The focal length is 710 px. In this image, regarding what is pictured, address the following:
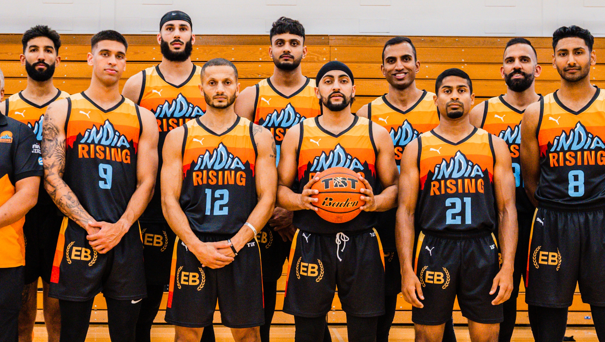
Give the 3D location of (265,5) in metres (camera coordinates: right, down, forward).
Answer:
(-0.54, -2.41, 10.44)

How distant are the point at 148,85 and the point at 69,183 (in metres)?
0.98

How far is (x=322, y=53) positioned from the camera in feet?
34.0

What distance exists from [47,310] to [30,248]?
15.9 inches

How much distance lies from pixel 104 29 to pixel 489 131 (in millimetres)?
6580

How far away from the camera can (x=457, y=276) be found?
4014 millimetres

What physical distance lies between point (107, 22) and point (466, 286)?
783 cm

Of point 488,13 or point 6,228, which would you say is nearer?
point 6,228

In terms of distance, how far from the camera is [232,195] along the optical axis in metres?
4.10

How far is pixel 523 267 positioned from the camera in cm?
454

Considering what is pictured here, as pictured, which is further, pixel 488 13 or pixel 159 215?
pixel 488 13

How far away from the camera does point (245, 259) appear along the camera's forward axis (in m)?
4.03

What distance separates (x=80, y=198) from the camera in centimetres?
411

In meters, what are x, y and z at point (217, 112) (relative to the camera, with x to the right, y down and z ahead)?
(-0.51, -0.34, 4.21)

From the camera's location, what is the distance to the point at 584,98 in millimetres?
4300

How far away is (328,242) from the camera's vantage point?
13.4ft

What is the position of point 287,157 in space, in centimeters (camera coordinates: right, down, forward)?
(-9, -8, 428)

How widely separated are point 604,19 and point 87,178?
29.0 ft

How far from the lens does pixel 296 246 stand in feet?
13.6

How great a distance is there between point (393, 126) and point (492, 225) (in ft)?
3.44

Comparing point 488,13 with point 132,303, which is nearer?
point 132,303
